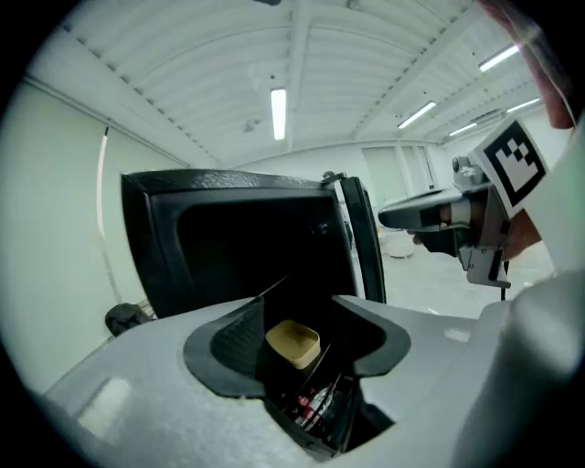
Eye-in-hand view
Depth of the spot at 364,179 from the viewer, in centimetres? Roughly 364.3cm
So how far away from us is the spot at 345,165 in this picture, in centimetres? Roughly 357.8cm
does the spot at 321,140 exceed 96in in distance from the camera Yes
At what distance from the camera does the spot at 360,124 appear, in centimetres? Roughly 280.3cm
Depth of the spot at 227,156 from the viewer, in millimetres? Roughly 2912mm
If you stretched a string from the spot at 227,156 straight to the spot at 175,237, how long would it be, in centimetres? Roughly 370.1cm
